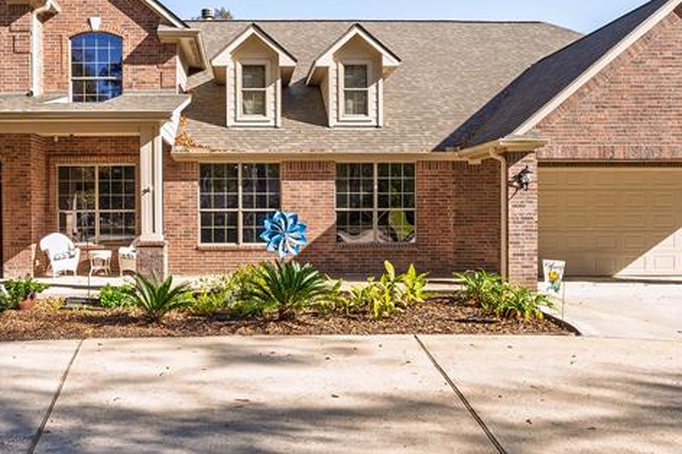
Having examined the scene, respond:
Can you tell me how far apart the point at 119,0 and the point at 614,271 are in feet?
45.2

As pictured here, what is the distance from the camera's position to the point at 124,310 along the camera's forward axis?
10660 millimetres

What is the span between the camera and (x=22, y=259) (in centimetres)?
1480

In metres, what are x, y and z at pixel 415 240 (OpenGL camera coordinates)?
(1.72, -0.32, -16.80)

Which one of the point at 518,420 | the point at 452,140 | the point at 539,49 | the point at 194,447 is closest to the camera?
the point at 194,447

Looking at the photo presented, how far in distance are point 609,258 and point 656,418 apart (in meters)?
12.2

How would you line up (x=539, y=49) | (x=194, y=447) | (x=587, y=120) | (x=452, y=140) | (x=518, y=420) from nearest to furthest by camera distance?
(x=194, y=447)
(x=518, y=420)
(x=587, y=120)
(x=452, y=140)
(x=539, y=49)

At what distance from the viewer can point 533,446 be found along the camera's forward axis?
211 inches

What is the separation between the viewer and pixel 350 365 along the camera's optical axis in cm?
782

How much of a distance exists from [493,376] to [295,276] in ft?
12.3

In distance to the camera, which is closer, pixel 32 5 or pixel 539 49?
pixel 32 5

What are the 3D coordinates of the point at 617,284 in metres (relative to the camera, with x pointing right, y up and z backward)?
(6.11, -1.27, -16.07)

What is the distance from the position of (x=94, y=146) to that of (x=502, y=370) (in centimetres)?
1150

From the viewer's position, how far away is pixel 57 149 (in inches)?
611

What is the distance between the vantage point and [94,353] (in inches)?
321

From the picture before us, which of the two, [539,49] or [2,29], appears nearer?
[2,29]

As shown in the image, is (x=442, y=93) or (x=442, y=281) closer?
(x=442, y=281)

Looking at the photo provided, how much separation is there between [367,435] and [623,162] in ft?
40.8

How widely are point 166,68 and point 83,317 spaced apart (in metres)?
7.39

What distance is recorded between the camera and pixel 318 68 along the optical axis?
17.2 metres

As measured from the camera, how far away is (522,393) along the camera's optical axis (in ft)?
22.4

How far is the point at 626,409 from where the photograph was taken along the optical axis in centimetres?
643

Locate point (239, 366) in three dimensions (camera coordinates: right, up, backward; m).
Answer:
(-1.19, -1.59, -7.68)
